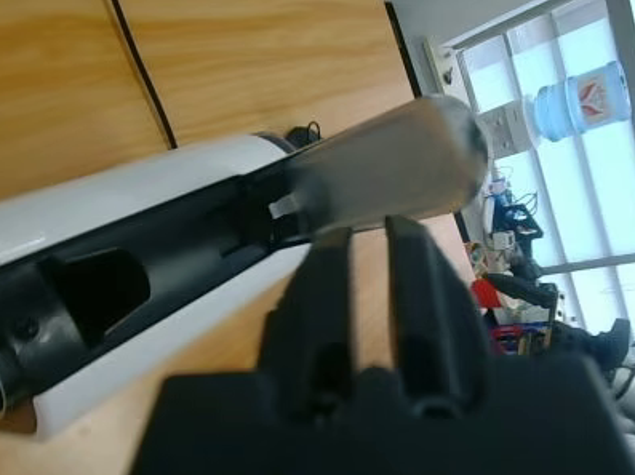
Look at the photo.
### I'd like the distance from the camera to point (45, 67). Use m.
~0.435 meters

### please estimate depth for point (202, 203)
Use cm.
~25.8 centimeters

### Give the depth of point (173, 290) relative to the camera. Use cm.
~23.7 centimeters

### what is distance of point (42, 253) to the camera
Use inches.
~7.9 inches

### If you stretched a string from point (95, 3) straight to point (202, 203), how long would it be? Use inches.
~13.1 inches

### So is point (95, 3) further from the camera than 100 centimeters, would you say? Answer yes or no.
no

